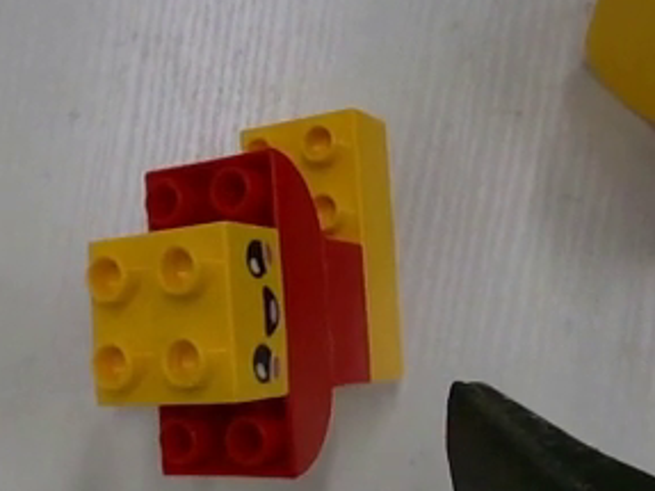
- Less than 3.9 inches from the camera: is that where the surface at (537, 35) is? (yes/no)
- no
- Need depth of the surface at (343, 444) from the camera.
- 22.9 centimetres
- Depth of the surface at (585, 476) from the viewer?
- 10.1 centimetres
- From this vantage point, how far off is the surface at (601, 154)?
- 24.4 centimetres
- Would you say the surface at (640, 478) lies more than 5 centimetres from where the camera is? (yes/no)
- yes
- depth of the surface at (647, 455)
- 23.5 centimetres
